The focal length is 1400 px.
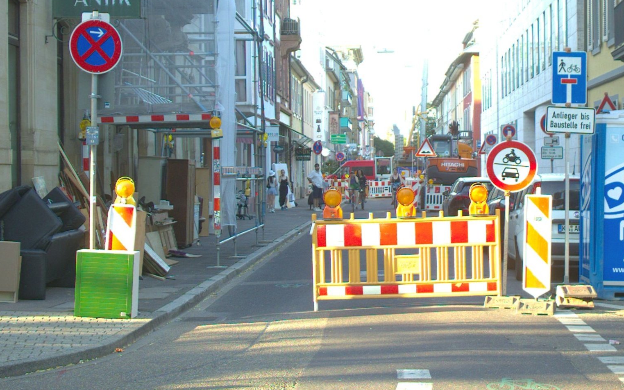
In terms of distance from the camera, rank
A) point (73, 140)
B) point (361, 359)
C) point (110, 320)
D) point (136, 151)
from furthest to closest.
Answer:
point (136, 151) → point (73, 140) → point (110, 320) → point (361, 359)

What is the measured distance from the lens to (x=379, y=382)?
10.2 meters

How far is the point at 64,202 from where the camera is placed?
58.4ft

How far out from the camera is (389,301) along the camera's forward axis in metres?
16.6

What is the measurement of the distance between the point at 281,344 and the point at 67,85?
9202mm

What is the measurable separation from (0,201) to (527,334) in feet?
23.2

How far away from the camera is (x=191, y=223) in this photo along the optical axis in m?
27.7

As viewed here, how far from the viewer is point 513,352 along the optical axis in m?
12.0

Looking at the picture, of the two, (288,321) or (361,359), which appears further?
(288,321)

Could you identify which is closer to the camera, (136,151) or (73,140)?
(73,140)

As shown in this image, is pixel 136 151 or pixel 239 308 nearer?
pixel 239 308

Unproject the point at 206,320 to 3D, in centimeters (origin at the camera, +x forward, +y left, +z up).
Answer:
(1583, 118, -141)

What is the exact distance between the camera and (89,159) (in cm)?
2316

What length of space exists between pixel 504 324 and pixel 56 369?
4.96 meters

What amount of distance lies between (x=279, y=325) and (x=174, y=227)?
1040 cm

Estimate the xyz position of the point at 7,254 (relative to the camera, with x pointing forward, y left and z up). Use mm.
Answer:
(16440, 3545, -686)

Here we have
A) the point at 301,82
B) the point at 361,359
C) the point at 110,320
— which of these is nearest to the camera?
the point at 361,359

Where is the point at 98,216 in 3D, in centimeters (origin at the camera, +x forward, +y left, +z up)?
(1877, 284, -29)

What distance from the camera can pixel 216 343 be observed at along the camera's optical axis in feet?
43.1

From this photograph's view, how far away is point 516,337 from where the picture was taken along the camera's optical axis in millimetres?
13101

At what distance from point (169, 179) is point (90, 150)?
468 centimetres

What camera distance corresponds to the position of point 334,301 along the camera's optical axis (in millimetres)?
16350

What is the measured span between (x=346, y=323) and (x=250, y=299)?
3694 millimetres
